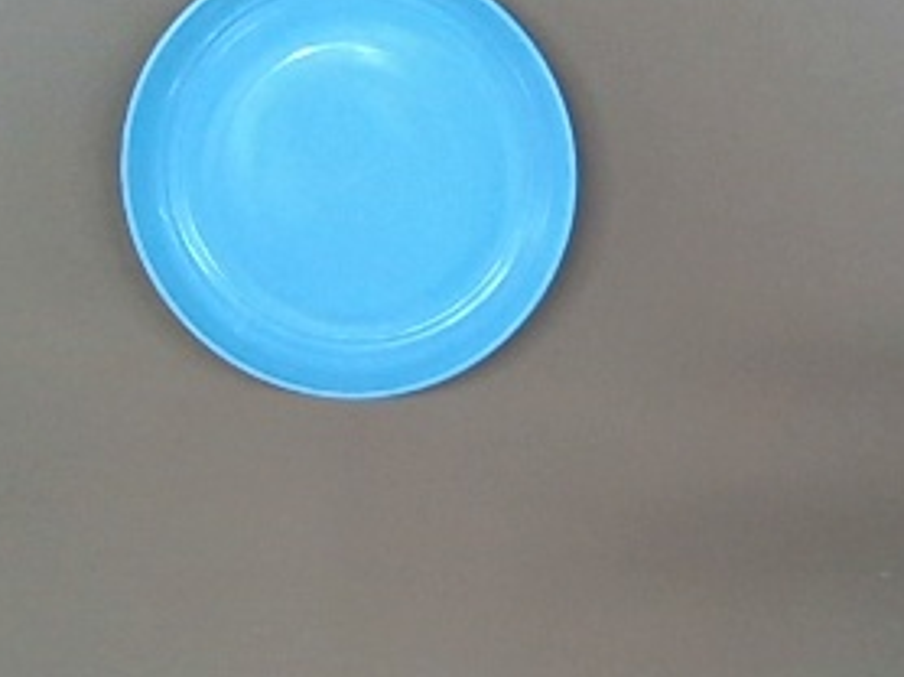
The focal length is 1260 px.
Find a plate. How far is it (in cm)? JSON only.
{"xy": [352, 174], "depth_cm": 56.9}
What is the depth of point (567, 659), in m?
0.638
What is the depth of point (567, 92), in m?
0.570
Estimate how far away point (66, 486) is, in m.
0.605
